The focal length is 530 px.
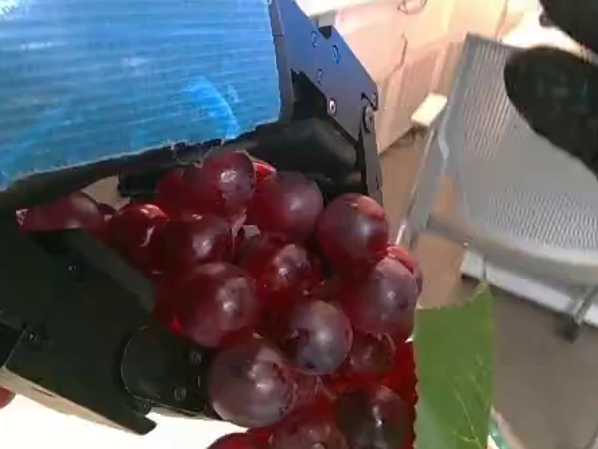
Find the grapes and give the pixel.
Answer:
(290, 344)

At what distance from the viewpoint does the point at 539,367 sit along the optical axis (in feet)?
5.062

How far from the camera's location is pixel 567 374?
1533 mm

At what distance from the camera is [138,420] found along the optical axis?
89 mm

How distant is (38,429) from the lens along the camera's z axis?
24.2 cm

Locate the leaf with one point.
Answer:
[453, 411]
